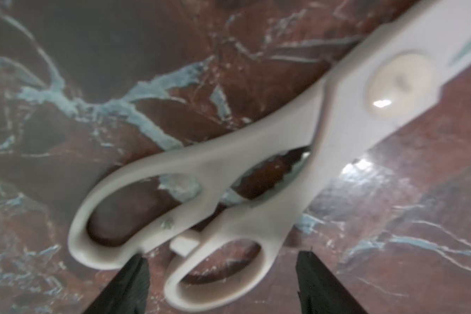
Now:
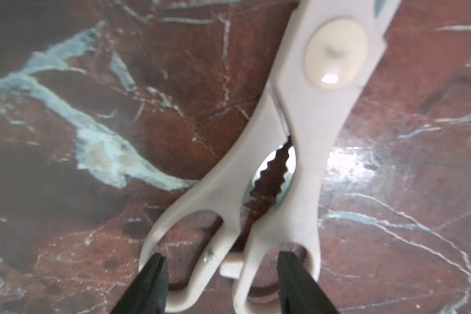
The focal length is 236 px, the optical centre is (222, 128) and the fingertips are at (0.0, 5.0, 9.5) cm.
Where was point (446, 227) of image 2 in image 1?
out of view
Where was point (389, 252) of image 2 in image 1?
[442, 275]
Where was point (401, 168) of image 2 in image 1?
out of view
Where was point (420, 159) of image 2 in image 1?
out of view
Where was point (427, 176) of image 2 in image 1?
out of view
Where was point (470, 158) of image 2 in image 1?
out of view
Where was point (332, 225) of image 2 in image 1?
[392, 248]
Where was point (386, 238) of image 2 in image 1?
[442, 262]
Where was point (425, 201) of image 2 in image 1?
out of view
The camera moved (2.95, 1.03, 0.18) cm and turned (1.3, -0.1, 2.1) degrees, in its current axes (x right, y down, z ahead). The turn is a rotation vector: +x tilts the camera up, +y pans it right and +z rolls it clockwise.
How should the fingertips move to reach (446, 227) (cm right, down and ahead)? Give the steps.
Match in image 1: out of view, so can't triangulate
Depth by eye ≈ 9.9 cm
Right of the camera ≈ 9.4 cm
Down from the camera ≈ 3.9 cm
From the fingertips = (right, down, depth) − fingertips = (9.4, 3.9, 9.9) − (0.0, 5.0, 9.5) = (9.4, -1.1, 0.4) cm
Would closing now pinch that exact spot? no
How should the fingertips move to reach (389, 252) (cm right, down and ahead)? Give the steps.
Match in image 1: (442, 275)
Lens distortion: small
With the camera's turn undone = (442, 275) rotated by (-1.3, 0.1, -2.1) degrees = (451, 274)
Disparity in x = 451 − 389 = 62 px
Pixels from centre = 451 − 222 = 229 px
Depth = (focal length × move right − pixels from centre × move ahead) / disparity = (236 × 2.95 − 229 × 0.18) / 62 = (696.2 − 41.22) / 62 = 654.98 / 62 = 10.6 cm
Right of the camera ≈ 7.5 cm
Down from the camera ≈ 5.2 cm
From the fingertips = (right, down, depth) − fingertips = (7.5, 5.2, 10.6) − (0.0, 5.0, 9.5) = (7.5, 0.2, 1.1) cm
Would closing now pinch that exact spot? no
